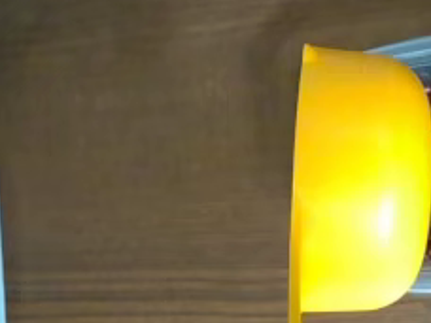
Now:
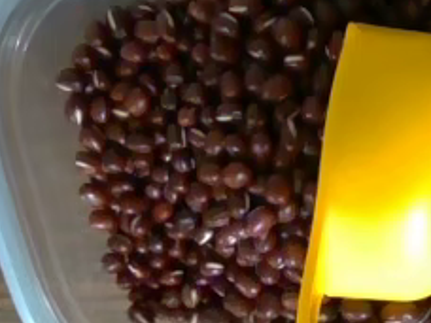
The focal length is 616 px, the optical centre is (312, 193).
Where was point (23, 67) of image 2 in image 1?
hidden
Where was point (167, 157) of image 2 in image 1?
hidden
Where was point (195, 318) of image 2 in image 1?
hidden
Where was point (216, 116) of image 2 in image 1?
hidden
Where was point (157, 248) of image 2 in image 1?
hidden
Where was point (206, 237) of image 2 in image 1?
hidden
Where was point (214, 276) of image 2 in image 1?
hidden
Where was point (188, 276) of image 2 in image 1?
hidden
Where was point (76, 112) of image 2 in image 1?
hidden
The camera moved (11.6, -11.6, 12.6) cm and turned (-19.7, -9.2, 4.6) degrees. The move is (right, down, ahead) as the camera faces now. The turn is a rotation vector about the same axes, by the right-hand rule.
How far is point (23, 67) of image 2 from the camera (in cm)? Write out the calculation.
Same point in image 1: hidden, so can't triangulate
Estimated depth ≈ 14.4 cm
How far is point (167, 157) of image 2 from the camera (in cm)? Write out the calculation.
Same point in image 1: hidden, so can't triangulate
Estimated depth ≈ 15.8 cm
